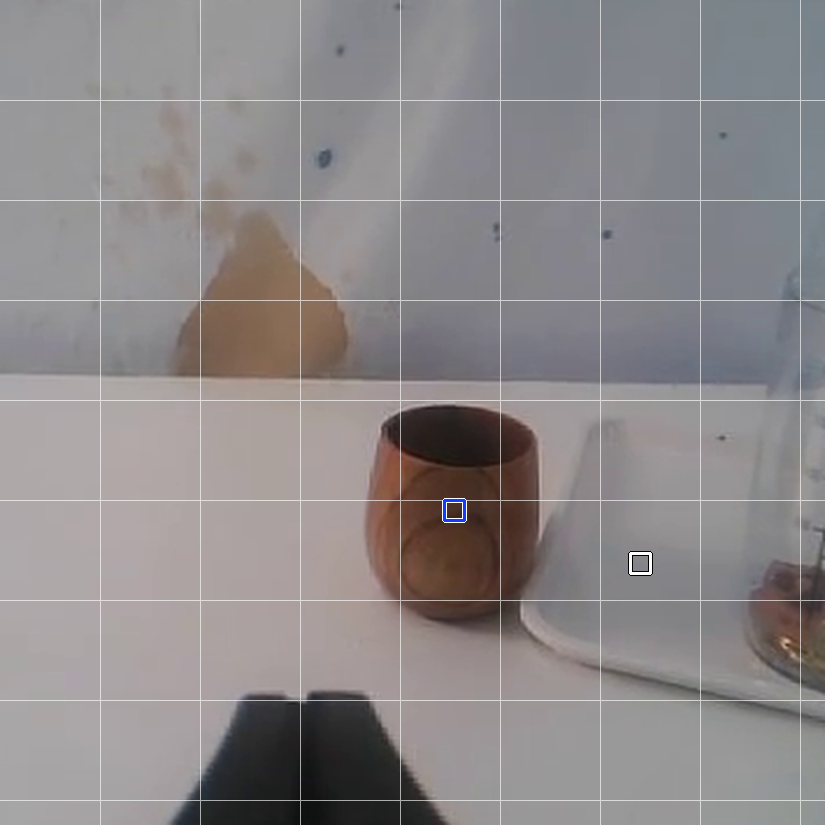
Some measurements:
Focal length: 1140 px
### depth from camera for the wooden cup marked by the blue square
0.399 m

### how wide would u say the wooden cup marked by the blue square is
0.062 m

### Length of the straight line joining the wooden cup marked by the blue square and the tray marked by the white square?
0.107 m

